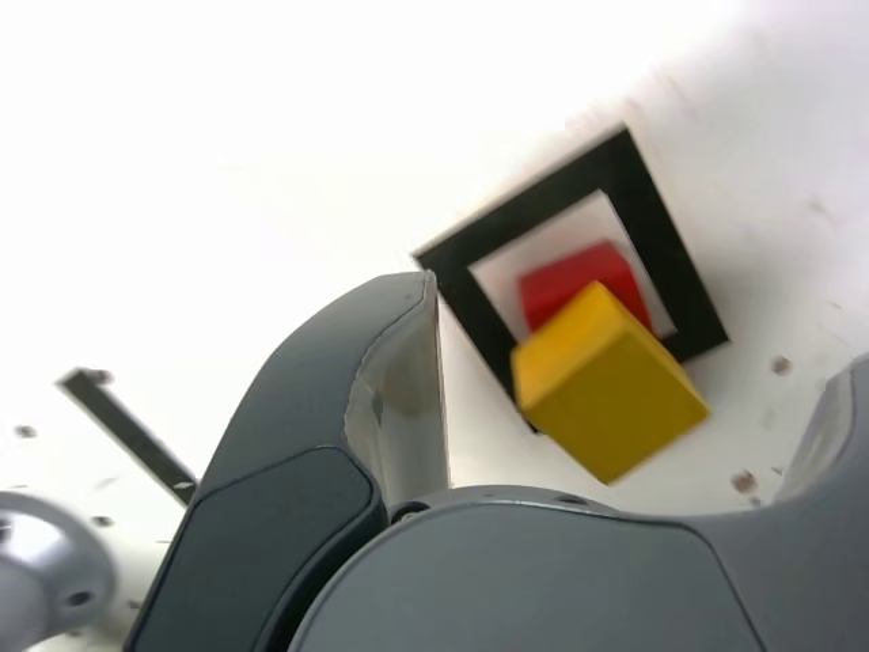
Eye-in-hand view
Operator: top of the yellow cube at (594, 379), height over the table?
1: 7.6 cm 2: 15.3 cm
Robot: 1
